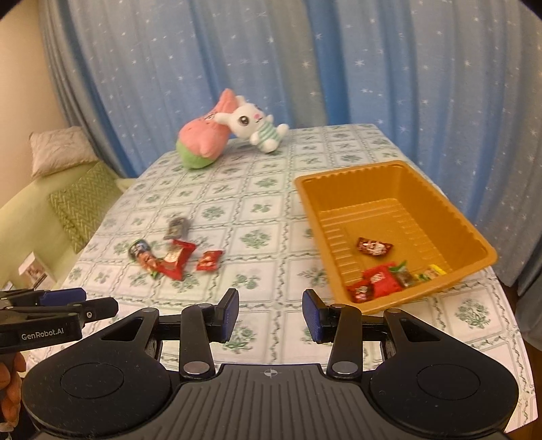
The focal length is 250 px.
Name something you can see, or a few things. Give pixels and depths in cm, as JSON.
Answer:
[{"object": "dark red wrapper", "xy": [374, 245], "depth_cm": 32.7}, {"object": "red packet", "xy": [379, 281], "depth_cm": 27.4}, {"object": "orange tray", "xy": [349, 171], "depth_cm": 40.5}]

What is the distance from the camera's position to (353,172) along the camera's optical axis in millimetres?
405

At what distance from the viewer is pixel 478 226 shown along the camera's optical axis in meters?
0.898

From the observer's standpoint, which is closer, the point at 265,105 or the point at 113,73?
the point at 265,105

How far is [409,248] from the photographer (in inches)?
13.05

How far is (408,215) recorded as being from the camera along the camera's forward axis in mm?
385

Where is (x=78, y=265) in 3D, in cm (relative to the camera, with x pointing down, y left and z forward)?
(6.9, 43.4, 45.3)

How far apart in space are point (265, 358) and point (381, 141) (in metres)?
0.600

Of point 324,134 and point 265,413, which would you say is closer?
point 265,413

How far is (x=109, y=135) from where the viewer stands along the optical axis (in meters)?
1.200

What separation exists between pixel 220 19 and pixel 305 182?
75.9cm

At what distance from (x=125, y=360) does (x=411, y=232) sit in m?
0.399

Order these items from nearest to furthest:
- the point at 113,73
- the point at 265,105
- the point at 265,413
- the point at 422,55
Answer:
1. the point at 265,413
2. the point at 422,55
3. the point at 265,105
4. the point at 113,73

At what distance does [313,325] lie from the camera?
4.00 inches

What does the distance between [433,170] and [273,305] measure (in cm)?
85.5

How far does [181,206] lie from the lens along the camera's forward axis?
1.772 ft

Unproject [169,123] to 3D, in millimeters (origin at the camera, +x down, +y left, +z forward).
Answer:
(-517, 464, 1036)

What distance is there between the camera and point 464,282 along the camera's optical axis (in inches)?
10.30
